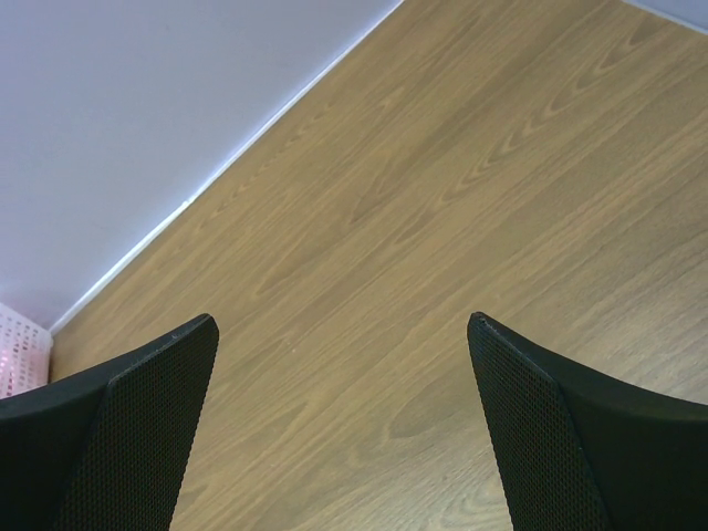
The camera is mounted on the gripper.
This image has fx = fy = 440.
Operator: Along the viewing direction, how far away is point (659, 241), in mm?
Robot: Roughly 284 mm from the viewpoint.
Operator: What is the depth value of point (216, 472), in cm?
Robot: The camera is 40.9 cm from point (216, 472).
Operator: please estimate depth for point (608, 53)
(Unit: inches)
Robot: Estimated at 14.2 in.
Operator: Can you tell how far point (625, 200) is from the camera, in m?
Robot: 0.306 m or so.
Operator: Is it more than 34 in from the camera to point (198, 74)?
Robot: Nope
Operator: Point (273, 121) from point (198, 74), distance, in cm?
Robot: It comes to 11.1 cm.
